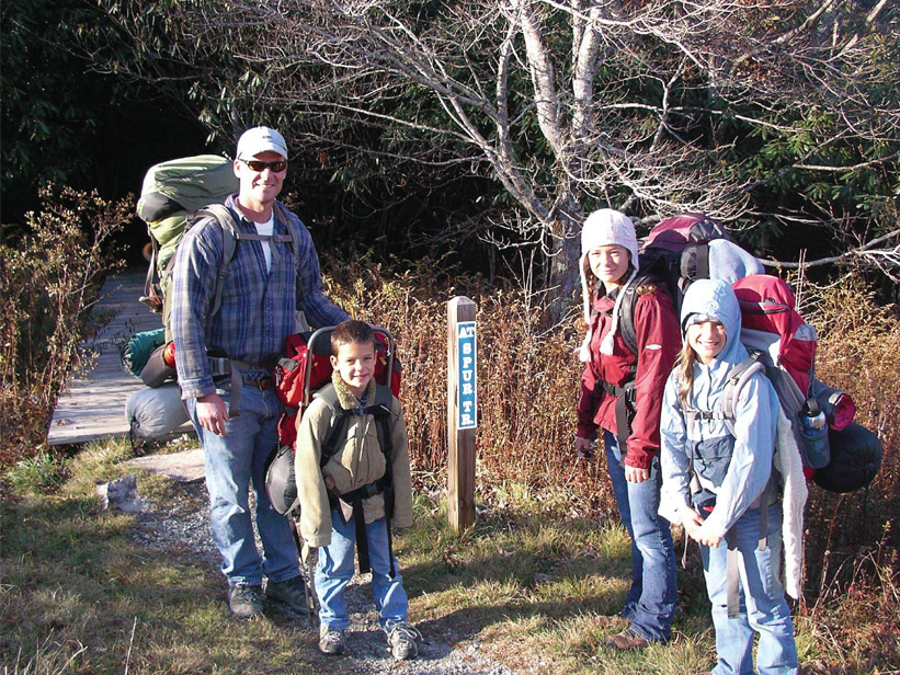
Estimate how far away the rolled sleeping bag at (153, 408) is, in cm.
397.3
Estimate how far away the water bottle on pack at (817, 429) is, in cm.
286.5
